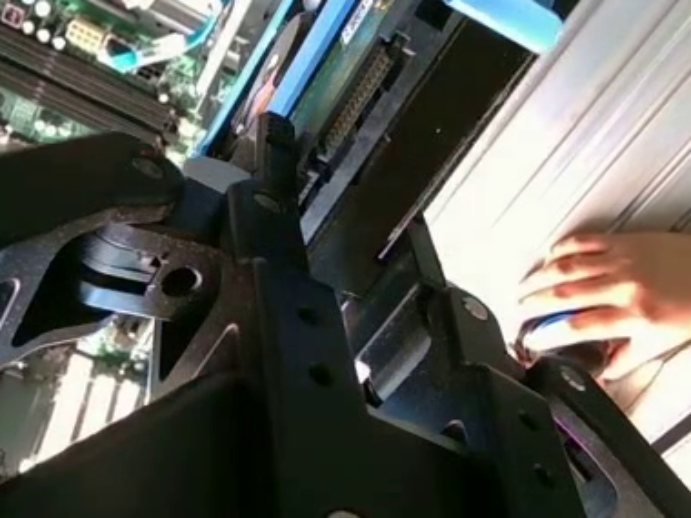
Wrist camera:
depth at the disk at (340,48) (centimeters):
16
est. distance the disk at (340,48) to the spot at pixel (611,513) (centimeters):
10
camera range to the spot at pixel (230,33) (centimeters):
29
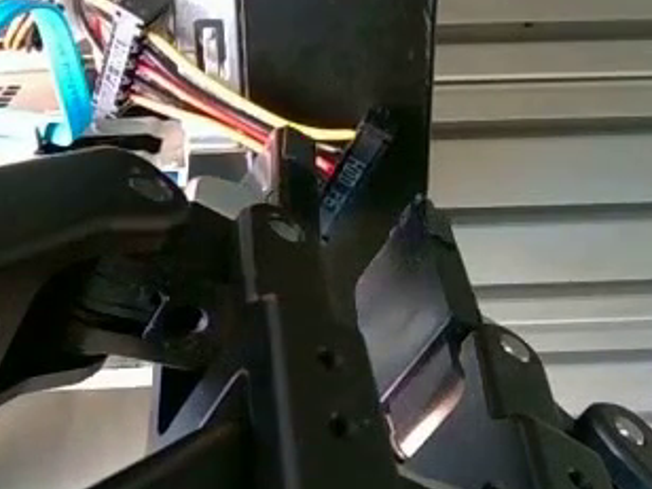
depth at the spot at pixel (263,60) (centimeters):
15
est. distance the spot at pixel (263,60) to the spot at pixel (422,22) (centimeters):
3
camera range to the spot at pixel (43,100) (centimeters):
27
